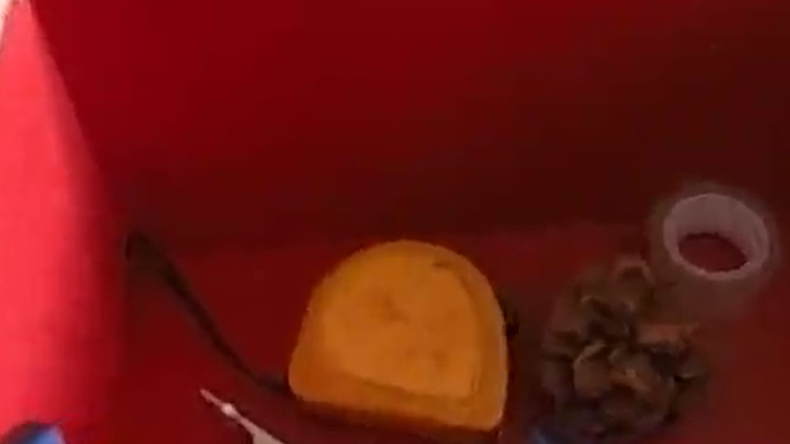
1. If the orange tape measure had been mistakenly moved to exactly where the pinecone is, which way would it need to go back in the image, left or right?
left
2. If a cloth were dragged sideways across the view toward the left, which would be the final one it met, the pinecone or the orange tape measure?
the orange tape measure
